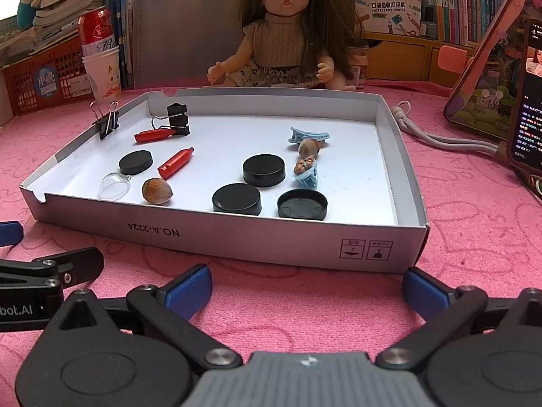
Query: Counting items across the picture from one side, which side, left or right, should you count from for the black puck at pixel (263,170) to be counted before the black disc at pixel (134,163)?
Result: right
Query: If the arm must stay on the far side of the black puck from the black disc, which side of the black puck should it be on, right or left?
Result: right
